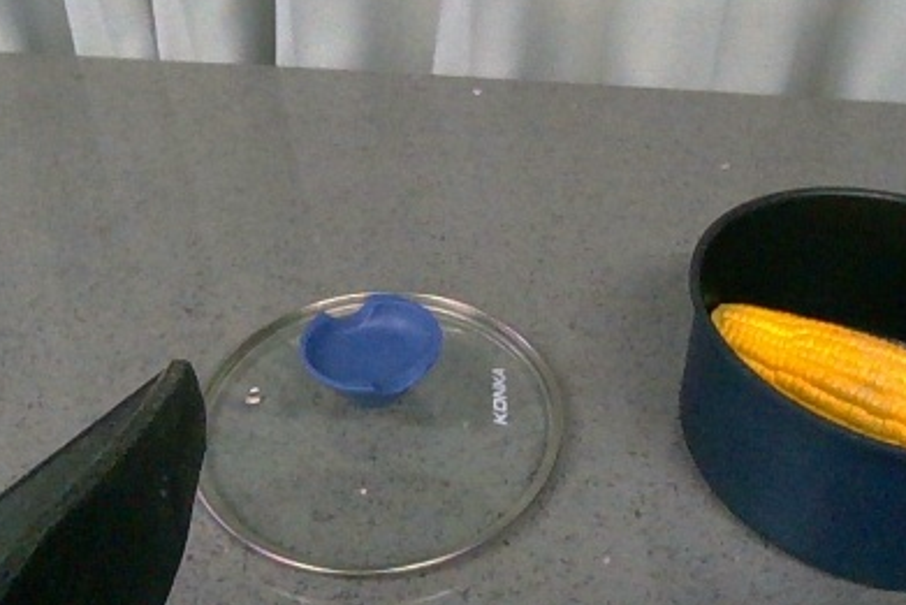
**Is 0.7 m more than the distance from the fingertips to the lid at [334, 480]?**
yes

